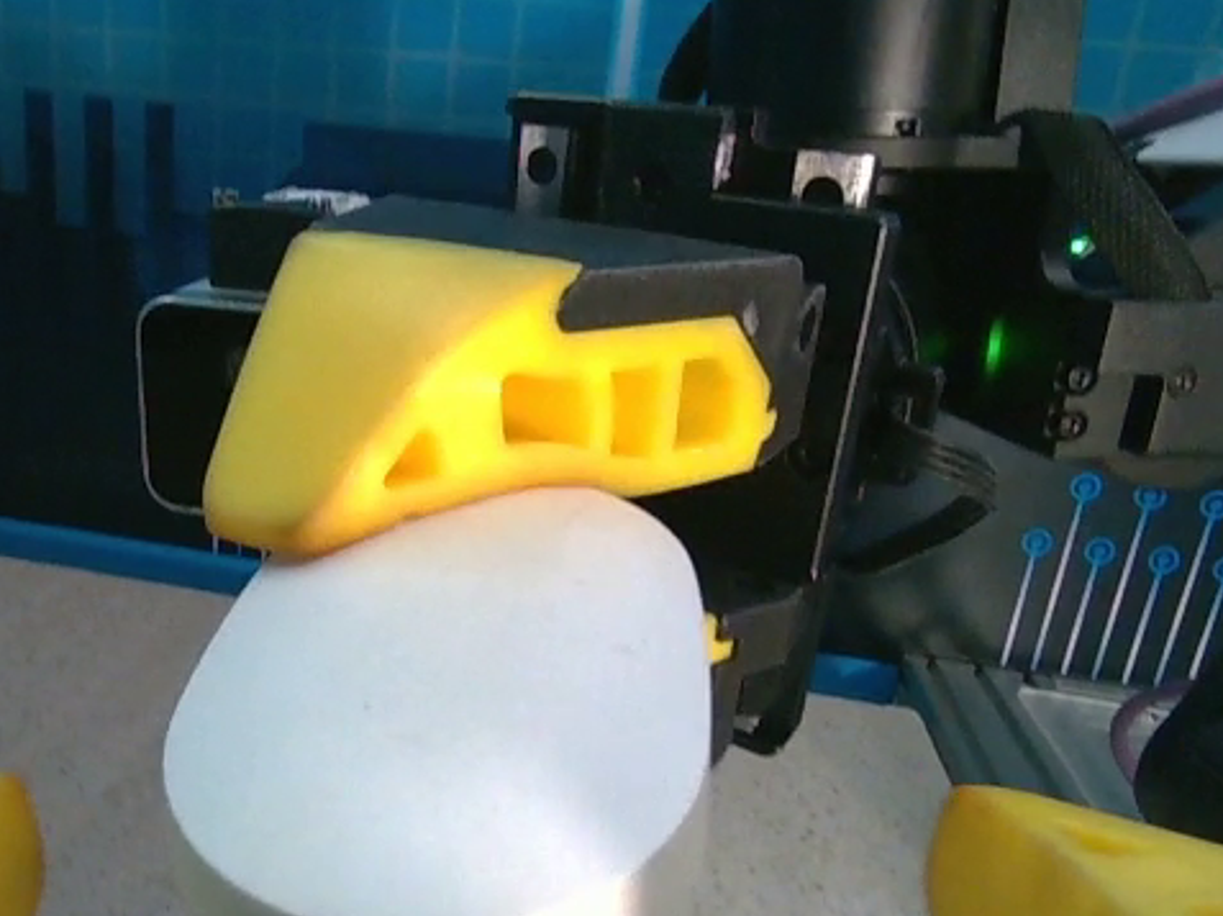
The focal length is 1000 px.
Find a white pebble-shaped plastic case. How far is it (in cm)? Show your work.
Pixel: (442, 737)
Edge pixels: (167, 790), (703, 790)
Size in the image = 703 - 167 = 536 px
Actual size ≈ 3.6 cm
Distance from the camera = focal length * actual size / size in the image = 1000 * 3.6 / 536 = 6.7 cm
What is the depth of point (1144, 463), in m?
0.211
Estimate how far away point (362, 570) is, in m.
0.087
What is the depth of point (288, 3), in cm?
60.5
